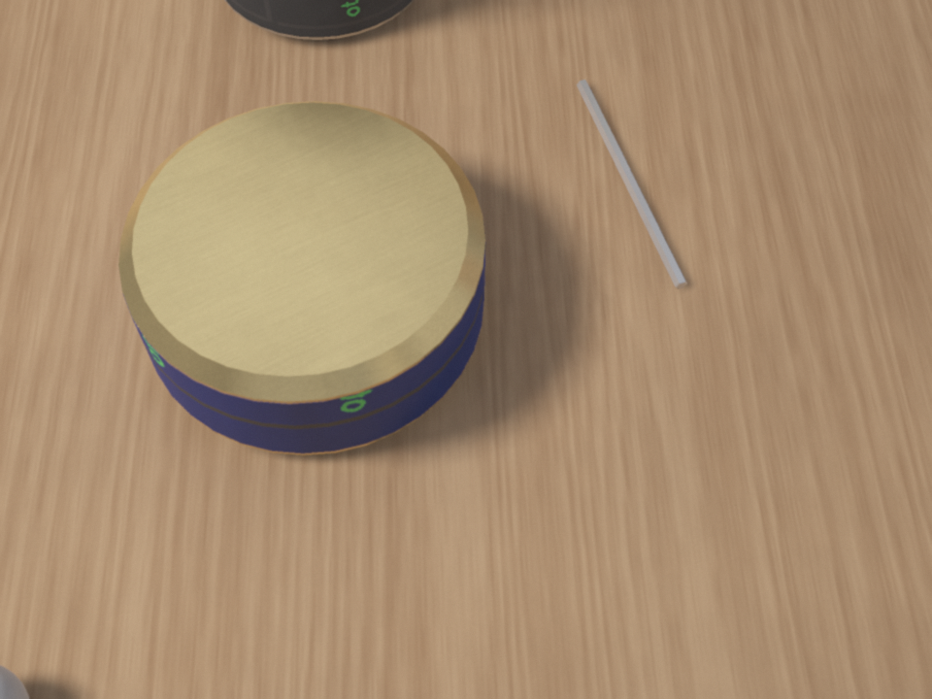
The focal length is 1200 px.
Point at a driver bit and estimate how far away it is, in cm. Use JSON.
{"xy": [632, 185], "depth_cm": 32.3}
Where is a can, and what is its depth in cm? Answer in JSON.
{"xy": [307, 276], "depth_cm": 27.0}
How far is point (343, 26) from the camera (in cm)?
34.5
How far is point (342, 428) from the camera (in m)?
0.272
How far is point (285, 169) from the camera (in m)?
0.285
